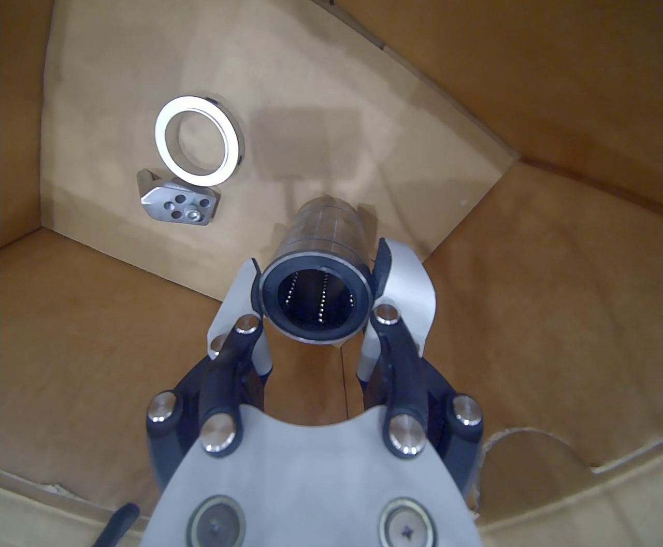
Would you say the linear ball bearing seen at x=323, y=227 lies more than 3 inches from where the camera is? True or false?
True

need distance the linear ball bearing seen at x=323, y=227 to the spot at x=505, y=252
I need it in inches.
4.4

Camera distance of the small metal bracket seen at x=176, y=203 in inches?
6.1

